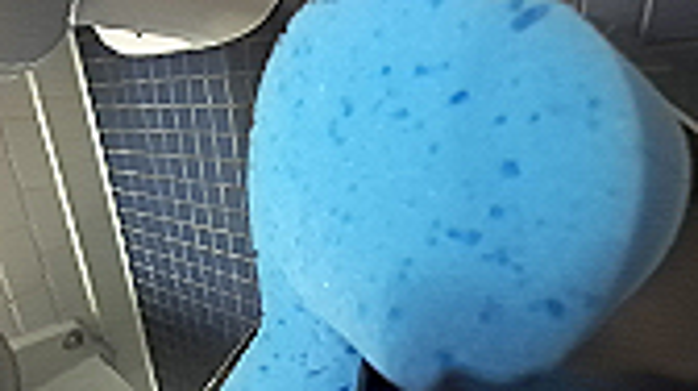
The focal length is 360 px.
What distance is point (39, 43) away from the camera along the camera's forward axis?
13.81 inches

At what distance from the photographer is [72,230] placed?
89.6 centimetres

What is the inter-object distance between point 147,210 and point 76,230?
0.197 m

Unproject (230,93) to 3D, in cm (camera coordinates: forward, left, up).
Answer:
(64.3, 19.2, 18.7)

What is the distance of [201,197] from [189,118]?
0.164m

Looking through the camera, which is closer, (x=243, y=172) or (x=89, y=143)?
(x=243, y=172)

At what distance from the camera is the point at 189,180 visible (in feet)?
2.522

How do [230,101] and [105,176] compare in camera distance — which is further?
[105,176]

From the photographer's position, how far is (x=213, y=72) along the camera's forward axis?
649 millimetres

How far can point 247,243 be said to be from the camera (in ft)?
2.417

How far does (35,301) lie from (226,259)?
49.2 centimetres

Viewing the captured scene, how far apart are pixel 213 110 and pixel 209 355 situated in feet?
2.051

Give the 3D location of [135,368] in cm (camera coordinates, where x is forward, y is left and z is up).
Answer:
(107.9, 61.0, -50.6)

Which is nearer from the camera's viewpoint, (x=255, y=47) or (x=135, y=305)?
(x=255, y=47)

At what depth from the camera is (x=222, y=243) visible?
77.1cm

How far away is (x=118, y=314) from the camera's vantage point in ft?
3.333

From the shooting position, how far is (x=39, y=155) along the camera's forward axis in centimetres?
82.4

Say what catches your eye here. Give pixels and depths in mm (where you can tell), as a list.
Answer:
- dark blue floor tiles [189, 189]: 776 mm
- sponge [446, 197]
